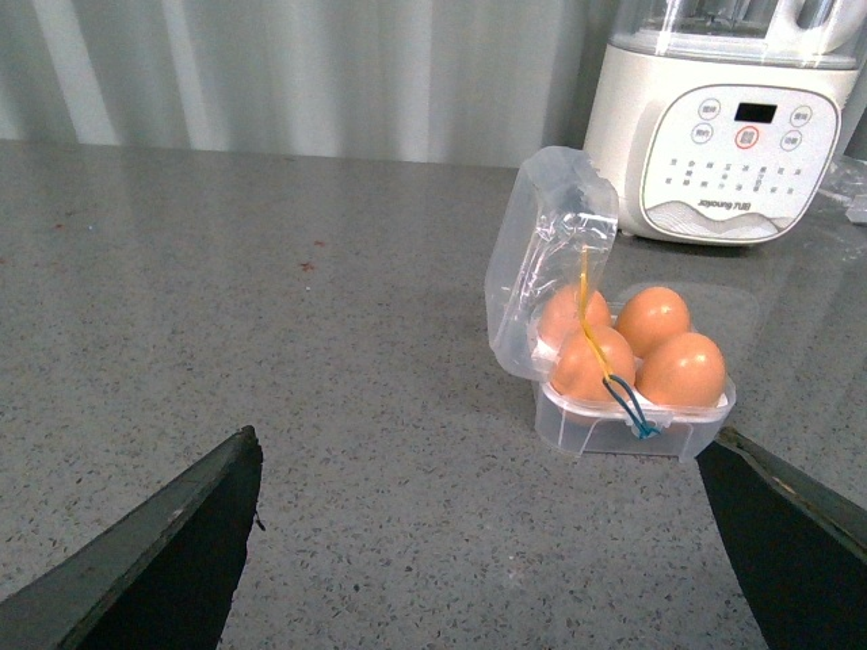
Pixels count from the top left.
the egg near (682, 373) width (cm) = 3.9
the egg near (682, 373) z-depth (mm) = 257
